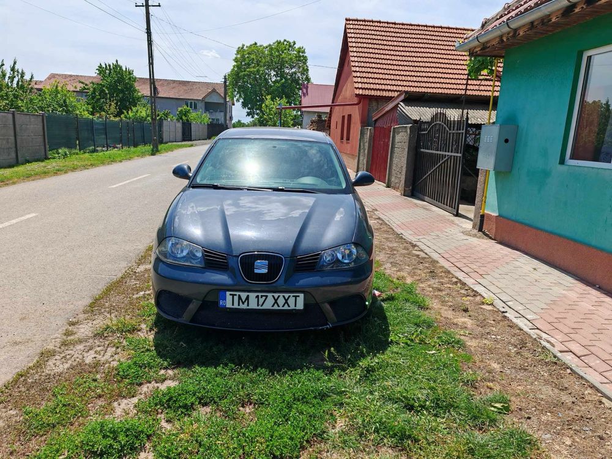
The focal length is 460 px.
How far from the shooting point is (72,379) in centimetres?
298

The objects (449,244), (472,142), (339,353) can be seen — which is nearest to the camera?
(339,353)

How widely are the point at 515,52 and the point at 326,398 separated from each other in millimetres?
6665

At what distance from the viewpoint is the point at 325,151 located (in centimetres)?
486

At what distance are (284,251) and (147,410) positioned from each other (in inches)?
51.4

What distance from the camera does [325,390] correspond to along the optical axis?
9.45 ft

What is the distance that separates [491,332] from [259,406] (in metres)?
2.29

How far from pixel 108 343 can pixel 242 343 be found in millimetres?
1024

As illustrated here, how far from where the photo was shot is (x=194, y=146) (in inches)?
1543

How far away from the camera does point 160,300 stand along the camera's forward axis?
343cm

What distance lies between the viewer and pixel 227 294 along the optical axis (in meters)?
3.16

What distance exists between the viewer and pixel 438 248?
6875 millimetres

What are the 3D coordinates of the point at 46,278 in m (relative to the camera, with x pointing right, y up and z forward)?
(-2.79, -0.52, 4.92)

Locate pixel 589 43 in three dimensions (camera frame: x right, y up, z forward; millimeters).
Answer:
(3376, 2216, 5469)

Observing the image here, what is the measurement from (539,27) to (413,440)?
5.54 meters

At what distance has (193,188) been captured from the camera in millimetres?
4254

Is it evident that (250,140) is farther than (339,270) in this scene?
Yes

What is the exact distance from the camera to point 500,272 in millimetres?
5703

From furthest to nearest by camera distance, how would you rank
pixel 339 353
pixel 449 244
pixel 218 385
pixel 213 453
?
1. pixel 449 244
2. pixel 339 353
3. pixel 218 385
4. pixel 213 453

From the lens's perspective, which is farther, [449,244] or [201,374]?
[449,244]

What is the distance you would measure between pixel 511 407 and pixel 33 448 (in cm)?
271

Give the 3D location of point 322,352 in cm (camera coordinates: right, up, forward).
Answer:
(12, -92, 343)

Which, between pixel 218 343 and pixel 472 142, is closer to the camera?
pixel 218 343
